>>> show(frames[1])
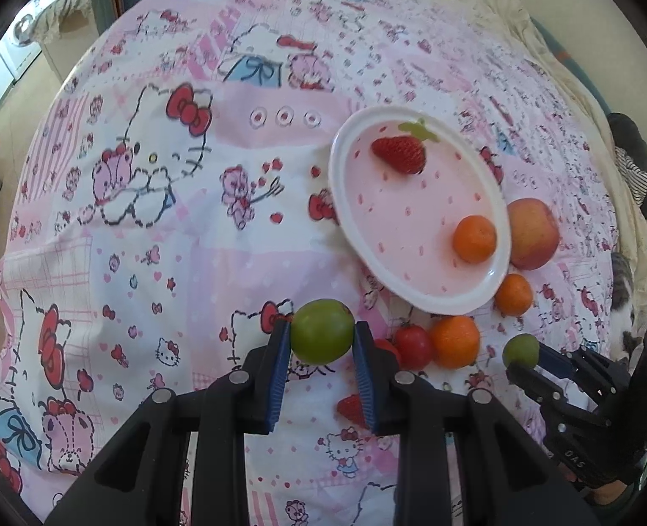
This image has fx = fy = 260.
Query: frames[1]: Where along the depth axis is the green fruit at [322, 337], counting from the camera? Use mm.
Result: 114 millimeters, roughly.
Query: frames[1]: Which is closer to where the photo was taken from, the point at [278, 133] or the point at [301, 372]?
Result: Closer: the point at [301, 372]
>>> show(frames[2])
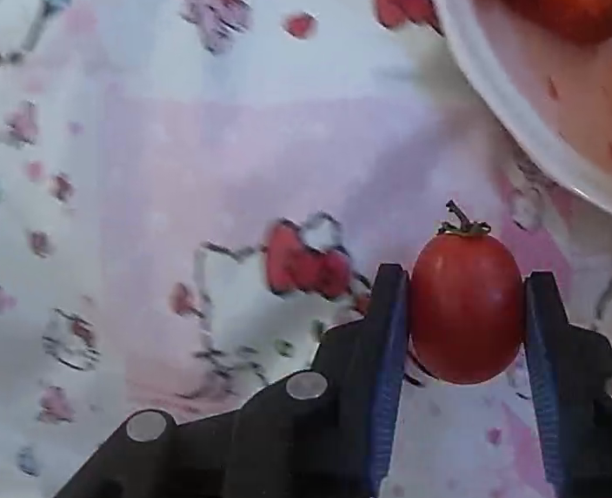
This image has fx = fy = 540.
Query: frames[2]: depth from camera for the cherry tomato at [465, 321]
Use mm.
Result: Maybe 114 millimeters.
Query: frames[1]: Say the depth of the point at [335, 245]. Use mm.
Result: Approximately 179 millimeters.
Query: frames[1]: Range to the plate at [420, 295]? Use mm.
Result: 179 millimeters from the camera.
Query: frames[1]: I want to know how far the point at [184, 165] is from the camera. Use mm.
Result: About 165 millimeters.
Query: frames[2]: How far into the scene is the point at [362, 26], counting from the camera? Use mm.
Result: The camera is 147 millimeters from the point at [362, 26].
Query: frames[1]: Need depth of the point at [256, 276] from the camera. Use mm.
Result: About 156 millimeters from the camera.
